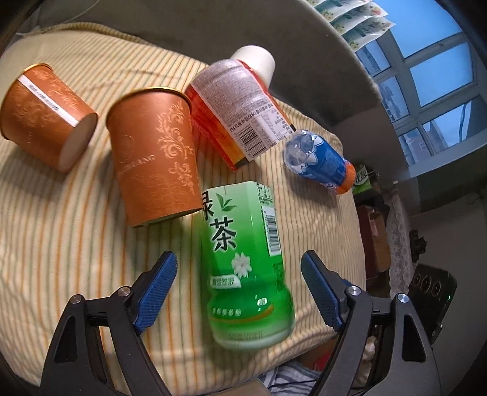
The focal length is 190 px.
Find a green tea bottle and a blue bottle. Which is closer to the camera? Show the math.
Green tea bottle: pixel (243, 259), depth ≈ 11.3 cm
Blue bottle: pixel (320, 161), depth ≈ 22.5 cm
Compare the depths: 11.3 < 22.5
Closer to the camera: green tea bottle
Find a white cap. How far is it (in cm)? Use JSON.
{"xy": [258, 62], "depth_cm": 19.7}
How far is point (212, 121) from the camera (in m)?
0.151
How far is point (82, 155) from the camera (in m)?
0.114
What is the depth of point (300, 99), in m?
0.382
